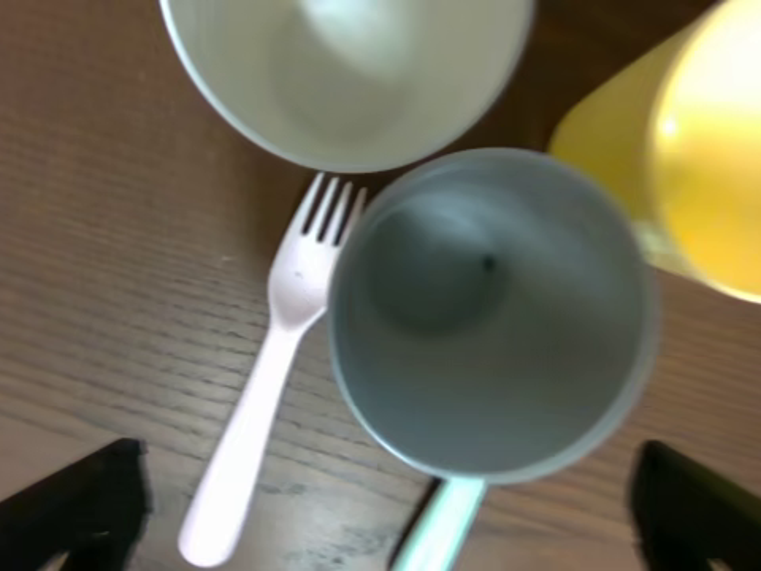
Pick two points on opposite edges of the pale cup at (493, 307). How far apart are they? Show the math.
Real span ≈ 7.9 cm
Endpoints: (493, 148), (493, 484)
Span in pixels = 484 - 148 = 336 px
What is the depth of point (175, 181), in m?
0.185
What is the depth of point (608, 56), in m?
0.193
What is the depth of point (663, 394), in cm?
21.8
